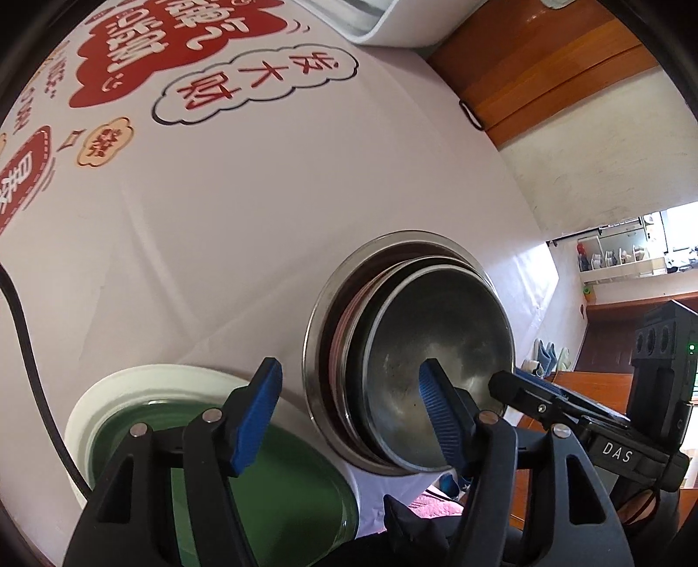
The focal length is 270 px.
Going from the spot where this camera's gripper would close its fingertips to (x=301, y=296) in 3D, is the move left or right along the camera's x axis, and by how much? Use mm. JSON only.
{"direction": "left", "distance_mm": 30}

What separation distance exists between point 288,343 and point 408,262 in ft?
0.297

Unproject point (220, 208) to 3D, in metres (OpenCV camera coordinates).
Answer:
(-0.085, -0.058, 0.158)

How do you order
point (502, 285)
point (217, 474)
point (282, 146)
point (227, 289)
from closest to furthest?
1. point (217, 474)
2. point (227, 289)
3. point (282, 146)
4. point (502, 285)

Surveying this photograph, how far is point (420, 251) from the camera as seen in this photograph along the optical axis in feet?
0.483

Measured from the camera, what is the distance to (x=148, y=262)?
13.7cm

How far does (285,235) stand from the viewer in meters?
0.173

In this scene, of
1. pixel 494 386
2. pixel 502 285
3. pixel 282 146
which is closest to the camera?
pixel 494 386

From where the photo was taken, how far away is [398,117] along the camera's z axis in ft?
0.731

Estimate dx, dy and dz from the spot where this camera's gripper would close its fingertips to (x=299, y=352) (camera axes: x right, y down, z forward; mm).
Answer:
(-31, 2, 38)

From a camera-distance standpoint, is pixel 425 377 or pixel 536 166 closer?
pixel 425 377

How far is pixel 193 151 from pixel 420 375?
0.676 feet

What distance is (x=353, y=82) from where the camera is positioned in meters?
0.209

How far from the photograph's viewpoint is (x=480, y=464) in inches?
2.31

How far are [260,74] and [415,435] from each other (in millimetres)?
307

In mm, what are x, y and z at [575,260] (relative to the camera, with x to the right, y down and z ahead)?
(2523, -397, 2148)

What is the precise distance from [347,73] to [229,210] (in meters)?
0.196

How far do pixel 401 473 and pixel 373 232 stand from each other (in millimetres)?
166

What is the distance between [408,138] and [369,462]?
0.264m

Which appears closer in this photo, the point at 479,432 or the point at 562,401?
the point at 479,432

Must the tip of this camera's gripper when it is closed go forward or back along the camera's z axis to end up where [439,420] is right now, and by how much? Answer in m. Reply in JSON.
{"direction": "back", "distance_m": 0.045}

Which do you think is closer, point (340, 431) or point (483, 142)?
point (340, 431)

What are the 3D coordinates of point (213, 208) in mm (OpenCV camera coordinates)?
(-89, -58, 156)

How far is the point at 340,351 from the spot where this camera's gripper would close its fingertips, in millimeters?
23

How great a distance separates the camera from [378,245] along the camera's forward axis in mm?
138

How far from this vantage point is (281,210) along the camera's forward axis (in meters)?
0.174

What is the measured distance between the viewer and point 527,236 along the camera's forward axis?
11.16 inches
